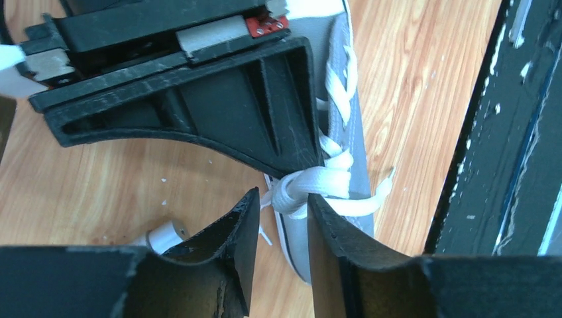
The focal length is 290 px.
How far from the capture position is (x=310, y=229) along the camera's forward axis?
13.2 cm

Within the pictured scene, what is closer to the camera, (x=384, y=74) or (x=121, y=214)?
(x=121, y=214)

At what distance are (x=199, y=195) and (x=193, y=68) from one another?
138mm

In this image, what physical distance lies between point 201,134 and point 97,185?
0.142 meters

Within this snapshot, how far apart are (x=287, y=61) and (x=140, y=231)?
0.576ft

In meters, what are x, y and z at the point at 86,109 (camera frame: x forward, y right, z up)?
(0.089, -0.063, 0.016)

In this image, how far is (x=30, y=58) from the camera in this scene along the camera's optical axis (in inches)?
3.06

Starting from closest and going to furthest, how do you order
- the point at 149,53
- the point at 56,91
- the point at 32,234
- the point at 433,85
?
the point at 56,91
the point at 149,53
the point at 32,234
the point at 433,85

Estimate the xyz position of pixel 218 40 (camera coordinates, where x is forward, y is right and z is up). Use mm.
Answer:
(110, -26, 47)

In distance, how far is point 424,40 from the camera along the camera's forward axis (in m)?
0.241

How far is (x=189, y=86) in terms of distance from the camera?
11.5 centimetres

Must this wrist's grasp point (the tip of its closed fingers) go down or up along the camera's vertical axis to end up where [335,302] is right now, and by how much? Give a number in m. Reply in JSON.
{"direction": "down", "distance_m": 0.019}

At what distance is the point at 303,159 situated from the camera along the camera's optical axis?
0.149m

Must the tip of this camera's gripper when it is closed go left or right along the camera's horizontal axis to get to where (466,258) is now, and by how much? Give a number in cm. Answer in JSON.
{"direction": "right", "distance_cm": 2.3}

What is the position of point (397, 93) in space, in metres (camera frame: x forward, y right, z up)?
(0.244, 0.095, 0.059)

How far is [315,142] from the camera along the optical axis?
0.148 meters

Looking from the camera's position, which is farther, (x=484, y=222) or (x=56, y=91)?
(x=484, y=222)

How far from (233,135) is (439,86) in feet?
0.678

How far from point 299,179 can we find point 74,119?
0.093 metres

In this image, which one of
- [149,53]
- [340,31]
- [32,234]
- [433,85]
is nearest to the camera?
[149,53]

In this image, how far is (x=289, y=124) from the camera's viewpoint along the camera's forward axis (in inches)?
5.59

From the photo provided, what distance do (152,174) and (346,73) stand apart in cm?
15.9

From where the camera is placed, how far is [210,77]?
0.120m

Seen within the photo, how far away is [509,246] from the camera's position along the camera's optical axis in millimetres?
284

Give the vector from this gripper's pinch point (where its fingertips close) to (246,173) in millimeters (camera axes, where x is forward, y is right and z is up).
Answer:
(81, -31, 8)

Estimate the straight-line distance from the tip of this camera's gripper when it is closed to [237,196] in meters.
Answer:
0.091

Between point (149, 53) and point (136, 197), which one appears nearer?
point (149, 53)
